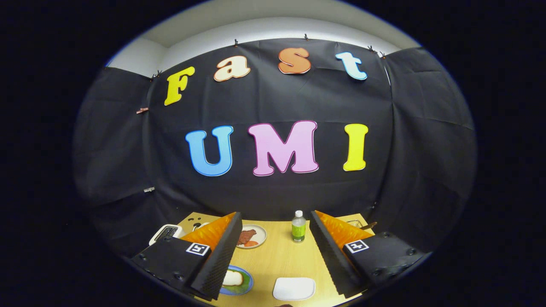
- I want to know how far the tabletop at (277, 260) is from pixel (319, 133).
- 707 millimeters
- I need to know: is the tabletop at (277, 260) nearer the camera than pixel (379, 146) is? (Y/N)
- Y
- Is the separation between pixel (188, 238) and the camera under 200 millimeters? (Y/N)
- Y
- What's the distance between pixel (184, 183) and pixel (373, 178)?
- 1241 millimeters
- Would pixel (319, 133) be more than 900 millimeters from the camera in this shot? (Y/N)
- N
